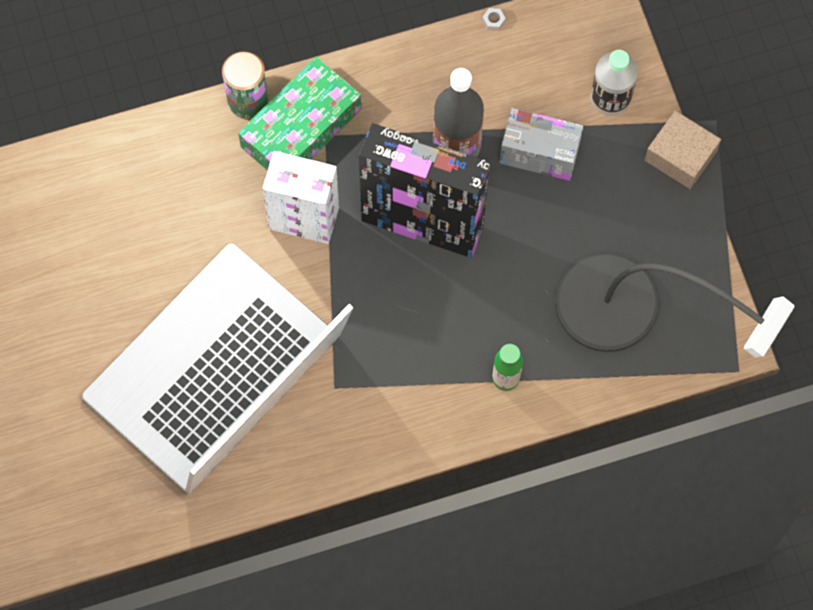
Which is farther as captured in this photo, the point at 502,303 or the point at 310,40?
the point at 310,40

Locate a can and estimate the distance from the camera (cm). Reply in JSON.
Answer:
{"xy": [244, 84], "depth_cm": 368.0}

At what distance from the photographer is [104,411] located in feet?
11.89

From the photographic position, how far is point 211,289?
12.100 feet

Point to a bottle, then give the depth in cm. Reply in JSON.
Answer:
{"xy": [459, 116], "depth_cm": 356.3}

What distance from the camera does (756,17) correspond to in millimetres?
4549

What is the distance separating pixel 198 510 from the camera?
3591 mm

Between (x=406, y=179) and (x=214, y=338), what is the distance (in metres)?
0.42

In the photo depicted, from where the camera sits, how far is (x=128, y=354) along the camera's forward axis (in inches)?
143.86

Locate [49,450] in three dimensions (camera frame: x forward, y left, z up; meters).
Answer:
(3.619, 0.549, -0.224)

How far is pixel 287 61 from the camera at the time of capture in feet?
14.82

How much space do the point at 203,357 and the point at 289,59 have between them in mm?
1032

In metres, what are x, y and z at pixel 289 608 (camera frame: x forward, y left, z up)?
(3.290, 0.164, -0.424)

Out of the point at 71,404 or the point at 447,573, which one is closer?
the point at 447,573

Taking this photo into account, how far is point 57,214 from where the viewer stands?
374.1 cm

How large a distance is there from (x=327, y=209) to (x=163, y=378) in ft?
1.20

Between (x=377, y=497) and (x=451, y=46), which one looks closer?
(x=451, y=46)

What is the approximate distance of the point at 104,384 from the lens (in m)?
3.64

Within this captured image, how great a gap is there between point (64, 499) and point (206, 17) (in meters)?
1.28
